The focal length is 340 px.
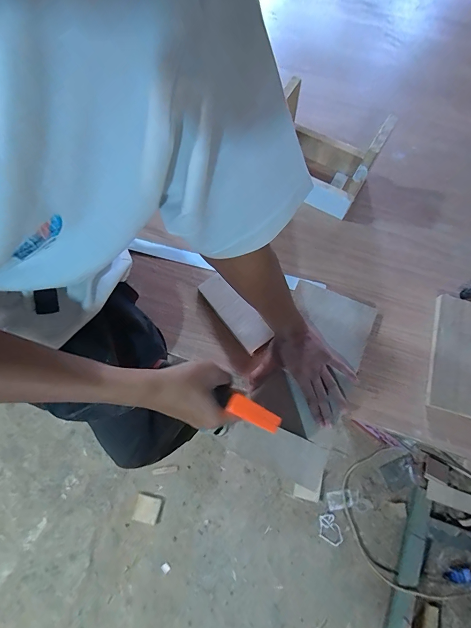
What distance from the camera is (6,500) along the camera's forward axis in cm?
118.9

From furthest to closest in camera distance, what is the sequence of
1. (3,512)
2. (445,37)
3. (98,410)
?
(3,512) → (445,37) → (98,410)

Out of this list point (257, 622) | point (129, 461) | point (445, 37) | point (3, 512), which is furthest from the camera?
point (3, 512)

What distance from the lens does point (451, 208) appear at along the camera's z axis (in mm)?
700

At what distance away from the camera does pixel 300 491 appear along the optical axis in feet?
3.89

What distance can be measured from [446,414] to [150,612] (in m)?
1.14

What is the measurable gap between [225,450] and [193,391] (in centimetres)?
97.6

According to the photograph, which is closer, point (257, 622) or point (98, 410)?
point (98, 410)

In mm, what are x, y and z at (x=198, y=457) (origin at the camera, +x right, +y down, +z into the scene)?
(-136, 531, 1243)

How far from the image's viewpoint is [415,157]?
753mm

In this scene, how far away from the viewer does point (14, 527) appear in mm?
1159

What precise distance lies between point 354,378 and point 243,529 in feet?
2.86

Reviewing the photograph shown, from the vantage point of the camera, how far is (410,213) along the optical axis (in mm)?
700

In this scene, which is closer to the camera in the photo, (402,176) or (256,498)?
(402,176)

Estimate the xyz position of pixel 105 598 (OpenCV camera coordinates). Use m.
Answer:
(-0.420, 0.920, 1.084)

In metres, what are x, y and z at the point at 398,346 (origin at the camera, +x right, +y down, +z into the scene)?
(0.295, 0.060, 0.606)

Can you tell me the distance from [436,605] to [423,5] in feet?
5.78

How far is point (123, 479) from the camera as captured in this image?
1.20 metres

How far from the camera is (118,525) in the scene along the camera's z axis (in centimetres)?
116.0

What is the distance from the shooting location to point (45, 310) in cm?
39.0

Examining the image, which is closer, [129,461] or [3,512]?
[129,461]

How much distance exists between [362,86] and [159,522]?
1.45 m

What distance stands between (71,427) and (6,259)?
3.913 ft
